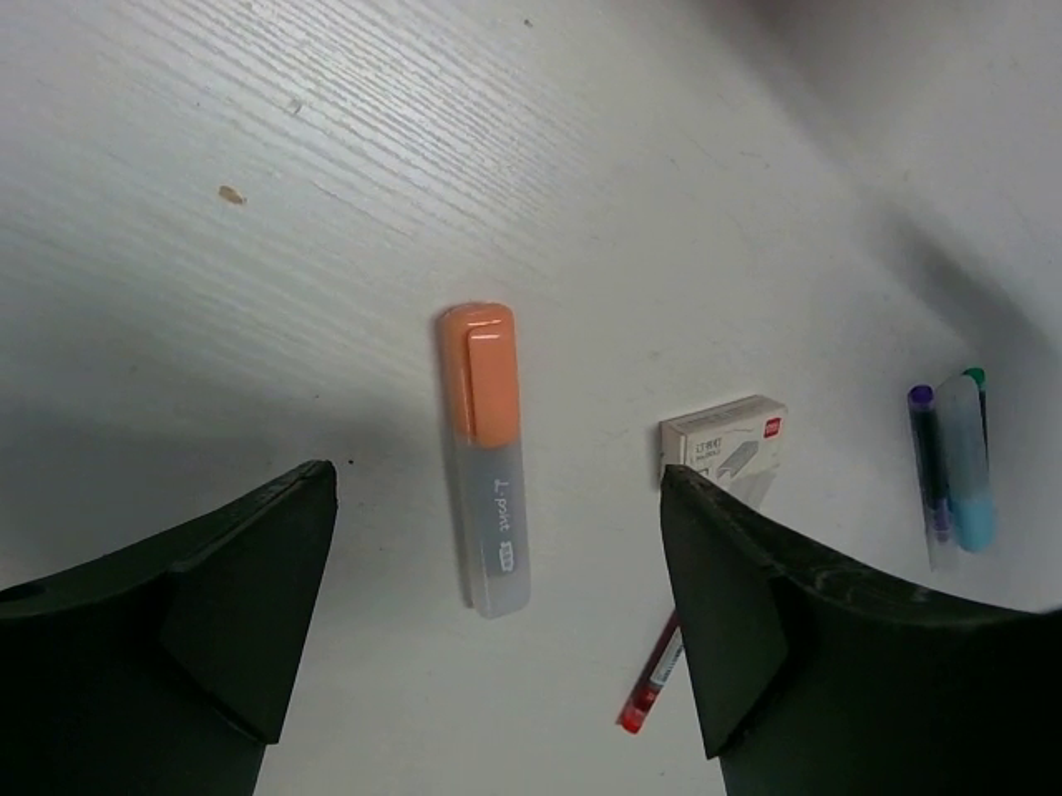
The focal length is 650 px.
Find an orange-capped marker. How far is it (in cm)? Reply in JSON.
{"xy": [477, 332], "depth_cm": 20.5}
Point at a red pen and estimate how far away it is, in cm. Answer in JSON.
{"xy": [666, 655], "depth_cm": 30.4}
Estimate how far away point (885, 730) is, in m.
0.060
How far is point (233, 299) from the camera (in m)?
0.184
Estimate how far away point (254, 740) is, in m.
0.107
